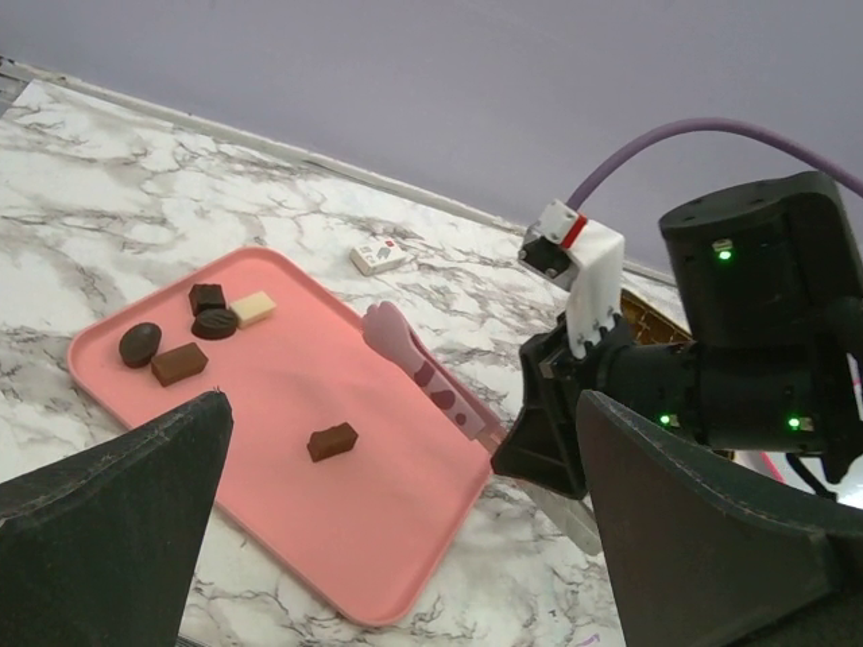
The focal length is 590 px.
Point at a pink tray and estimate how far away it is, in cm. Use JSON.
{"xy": [355, 518], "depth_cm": 42.9}
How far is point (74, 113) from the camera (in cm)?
58.4
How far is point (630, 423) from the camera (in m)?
0.116
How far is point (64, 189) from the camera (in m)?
0.516
